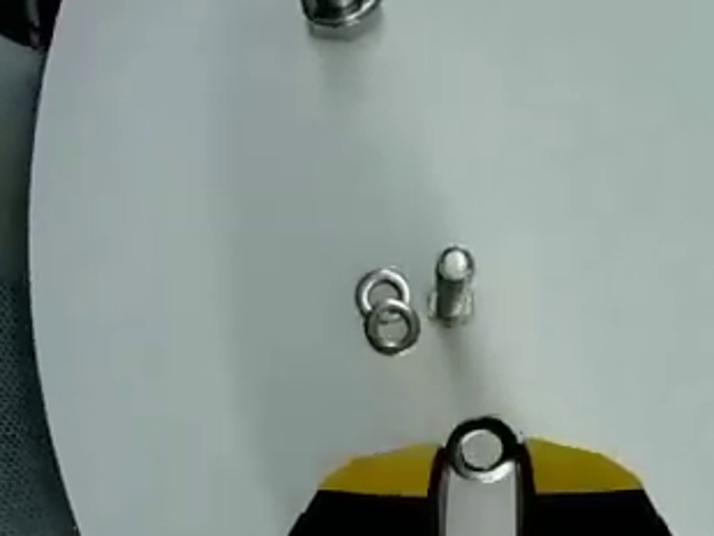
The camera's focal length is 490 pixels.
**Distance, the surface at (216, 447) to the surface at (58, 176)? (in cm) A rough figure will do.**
about 16 centimeters

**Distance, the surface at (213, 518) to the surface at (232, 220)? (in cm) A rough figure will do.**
about 12 centimeters

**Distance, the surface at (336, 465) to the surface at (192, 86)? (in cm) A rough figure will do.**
about 18 centimeters

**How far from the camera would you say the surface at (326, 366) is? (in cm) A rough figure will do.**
about 17 centimeters

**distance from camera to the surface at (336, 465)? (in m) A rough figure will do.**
about 0.17 meters

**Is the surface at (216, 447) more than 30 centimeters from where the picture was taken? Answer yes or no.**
no

